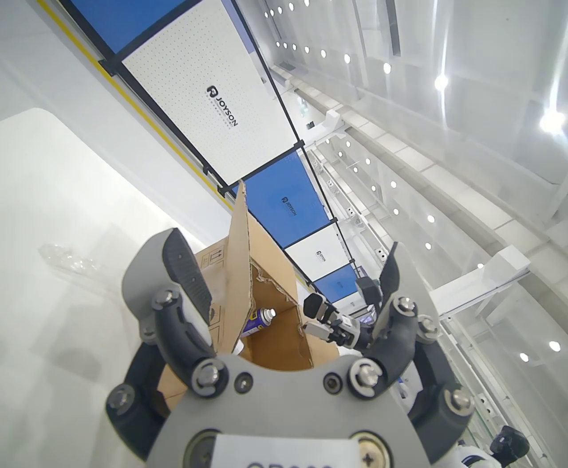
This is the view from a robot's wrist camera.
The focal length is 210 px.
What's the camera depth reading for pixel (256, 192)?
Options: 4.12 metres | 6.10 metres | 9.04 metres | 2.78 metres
2.78 metres
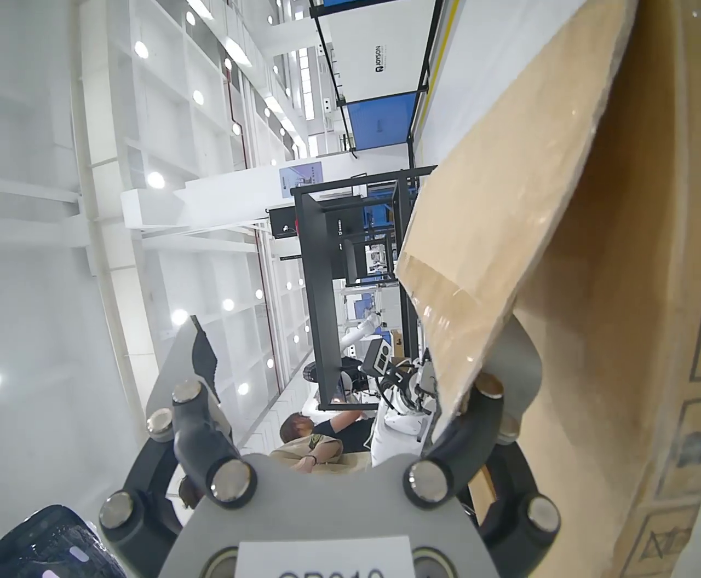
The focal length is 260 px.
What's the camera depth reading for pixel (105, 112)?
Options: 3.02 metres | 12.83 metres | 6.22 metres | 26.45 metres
3.02 metres
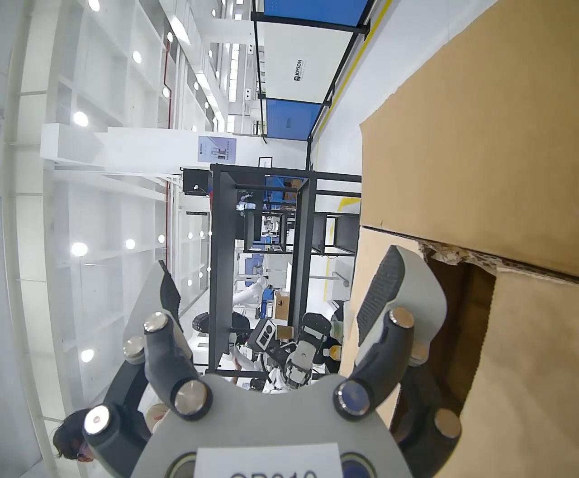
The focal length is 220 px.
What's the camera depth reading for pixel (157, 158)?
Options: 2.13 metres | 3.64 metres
3.64 metres
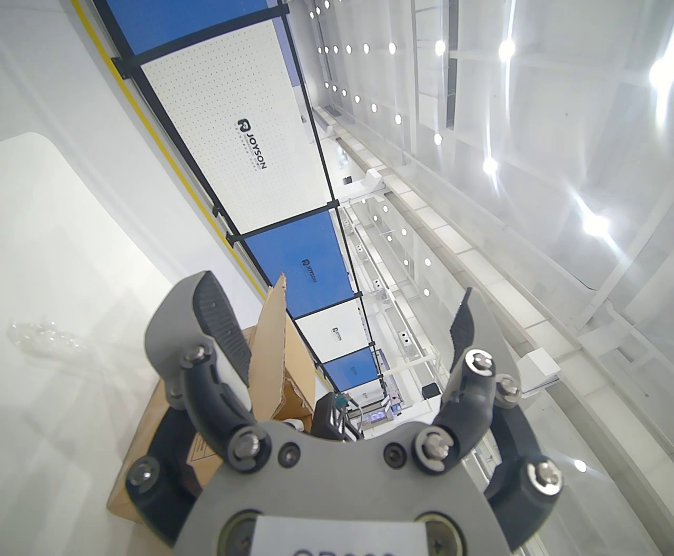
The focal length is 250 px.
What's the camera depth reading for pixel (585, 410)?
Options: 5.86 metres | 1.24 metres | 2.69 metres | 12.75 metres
5.86 metres
